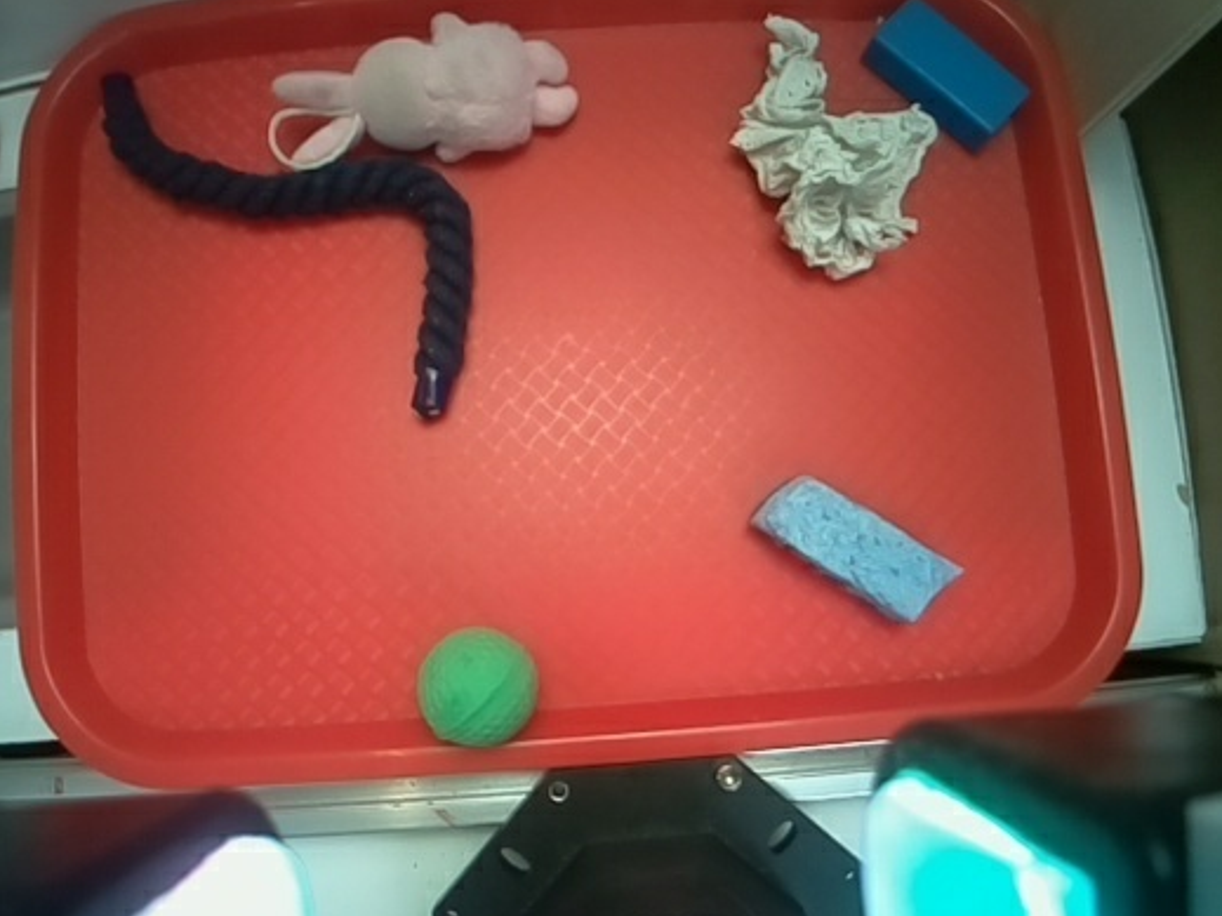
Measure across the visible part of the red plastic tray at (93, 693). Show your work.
Real size ≈ 41.0 cm
Edge pixels: (12, 400), (1110, 338)
Size in the image = √((1110 − 12)² + (400 − 338)²) = 1100 px
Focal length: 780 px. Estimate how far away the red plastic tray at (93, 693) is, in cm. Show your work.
Depth = focal length × real size / size in the image = 780 × 41.0 / 1100 = 29.1 cm
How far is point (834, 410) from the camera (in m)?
0.294
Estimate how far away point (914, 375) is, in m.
0.297
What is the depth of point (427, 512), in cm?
28.4
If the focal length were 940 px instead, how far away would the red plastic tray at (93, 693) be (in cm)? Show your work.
Depth = focal length × real size / size in the image = 940 × 41.0 / 1100 = 35.0 cm
